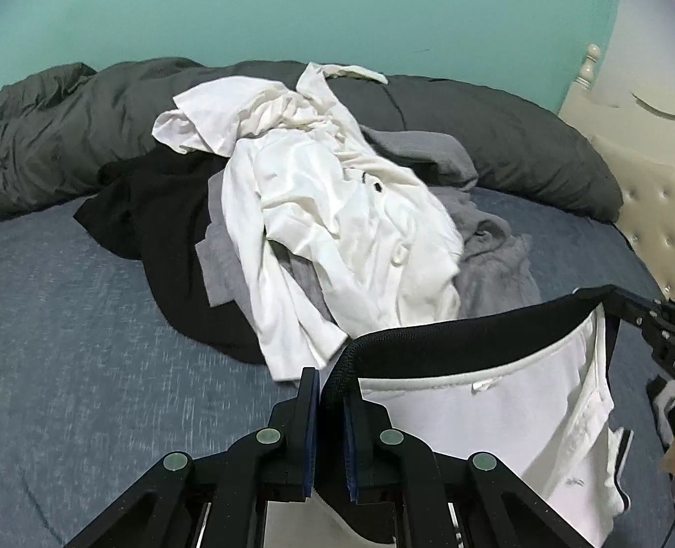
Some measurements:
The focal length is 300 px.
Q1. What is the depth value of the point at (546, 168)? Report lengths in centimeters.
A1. 55.0 centimeters

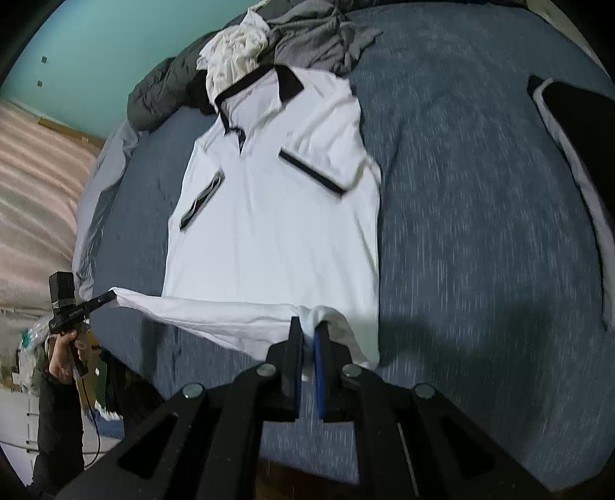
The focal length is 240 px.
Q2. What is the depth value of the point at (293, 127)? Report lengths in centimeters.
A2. 36.5 centimeters

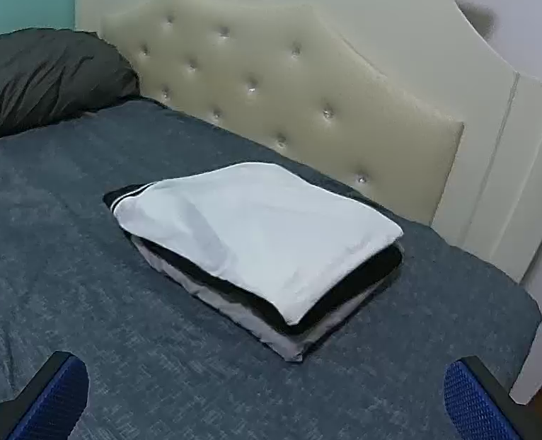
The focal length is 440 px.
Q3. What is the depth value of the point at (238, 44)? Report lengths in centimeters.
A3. 88.4 centimeters

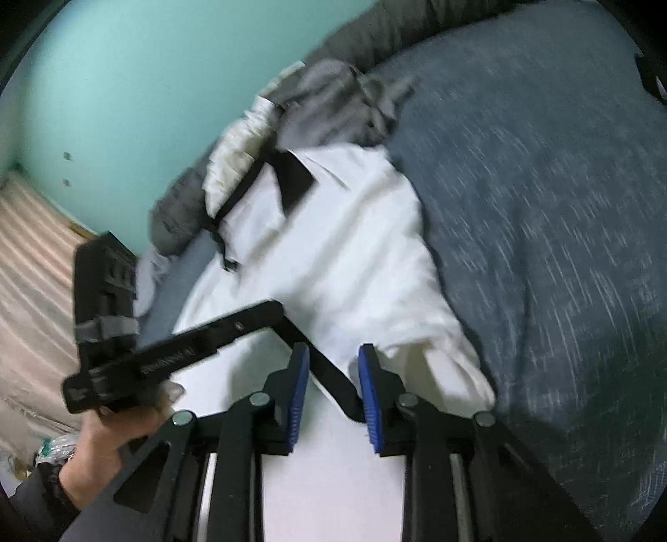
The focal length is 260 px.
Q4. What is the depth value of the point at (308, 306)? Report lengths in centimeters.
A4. 20.5 centimeters

